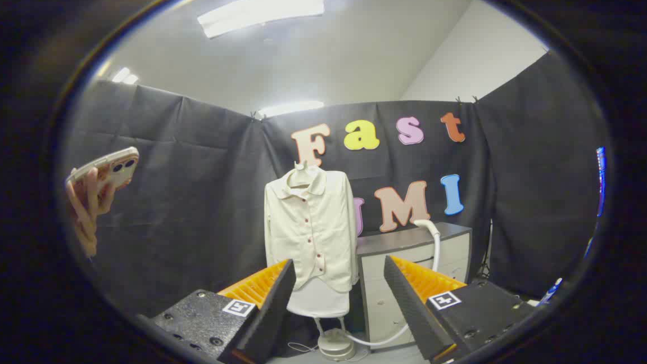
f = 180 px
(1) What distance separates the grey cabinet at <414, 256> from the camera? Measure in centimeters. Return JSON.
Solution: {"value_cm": 62.9}
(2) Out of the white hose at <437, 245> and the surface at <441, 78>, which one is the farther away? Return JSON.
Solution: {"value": "surface at <441, 78>"}
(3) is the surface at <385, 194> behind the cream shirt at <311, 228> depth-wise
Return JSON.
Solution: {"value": true}
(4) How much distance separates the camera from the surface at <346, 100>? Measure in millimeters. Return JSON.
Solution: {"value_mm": 2766}
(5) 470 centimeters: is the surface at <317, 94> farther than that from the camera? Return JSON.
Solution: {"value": false}
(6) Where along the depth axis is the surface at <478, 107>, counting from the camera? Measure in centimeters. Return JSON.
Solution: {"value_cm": 106.0}
